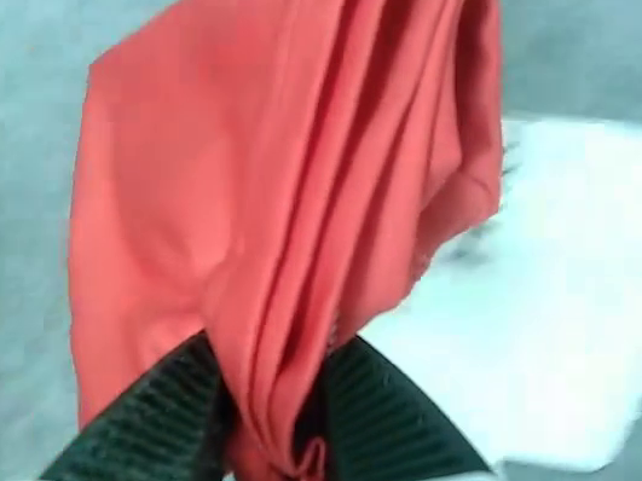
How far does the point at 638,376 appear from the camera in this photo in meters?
0.25

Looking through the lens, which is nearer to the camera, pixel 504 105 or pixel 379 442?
pixel 379 442

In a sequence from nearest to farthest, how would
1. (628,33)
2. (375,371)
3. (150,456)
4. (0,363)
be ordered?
(150,456)
(375,371)
(0,363)
(628,33)

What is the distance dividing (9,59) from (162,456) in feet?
0.71

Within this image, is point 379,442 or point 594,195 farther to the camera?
point 594,195

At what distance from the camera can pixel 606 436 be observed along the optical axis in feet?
0.80

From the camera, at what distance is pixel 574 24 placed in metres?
0.26

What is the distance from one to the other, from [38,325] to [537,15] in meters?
0.26

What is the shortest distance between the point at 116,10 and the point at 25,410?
0.577 ft

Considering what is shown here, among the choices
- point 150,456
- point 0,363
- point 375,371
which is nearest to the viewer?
point 150,456

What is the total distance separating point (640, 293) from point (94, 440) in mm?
232

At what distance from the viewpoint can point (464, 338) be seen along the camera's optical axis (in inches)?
9.11

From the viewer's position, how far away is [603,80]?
261mm

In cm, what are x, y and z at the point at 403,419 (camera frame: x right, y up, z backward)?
(1.4, -3.1, -9.6)

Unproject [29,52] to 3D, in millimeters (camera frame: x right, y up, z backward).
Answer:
(-125, 80, -235)

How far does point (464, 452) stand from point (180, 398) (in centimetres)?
5.0

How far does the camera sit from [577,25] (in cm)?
26.0

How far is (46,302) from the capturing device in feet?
0.76

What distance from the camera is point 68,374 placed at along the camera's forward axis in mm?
232

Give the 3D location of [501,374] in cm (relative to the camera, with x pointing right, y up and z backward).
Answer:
(7.5, -5.6, -23.2)

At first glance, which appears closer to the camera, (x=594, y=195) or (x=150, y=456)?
(x=150, y=456)

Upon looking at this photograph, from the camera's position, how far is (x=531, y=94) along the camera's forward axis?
257 mm

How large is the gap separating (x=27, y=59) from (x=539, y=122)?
226 mm
